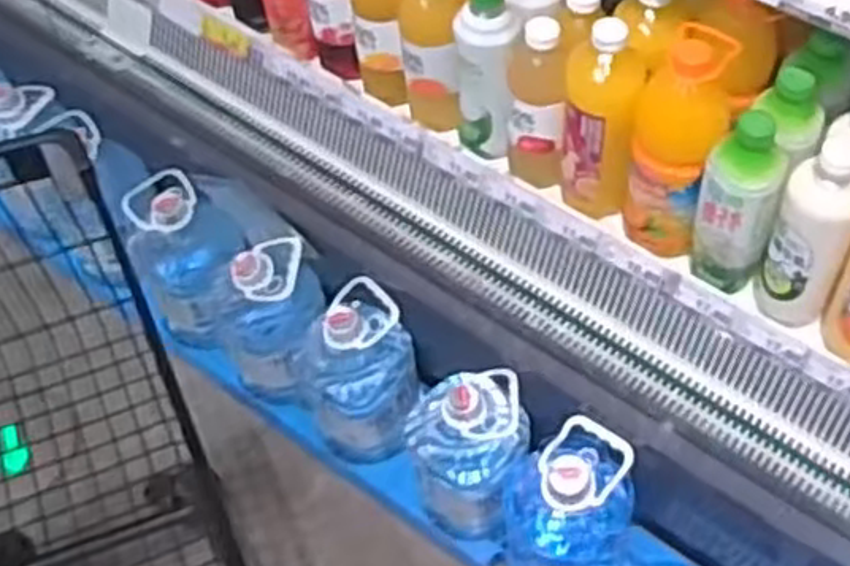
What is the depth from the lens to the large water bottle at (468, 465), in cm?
134.6
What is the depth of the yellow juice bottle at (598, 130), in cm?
121.9
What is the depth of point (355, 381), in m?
1.329
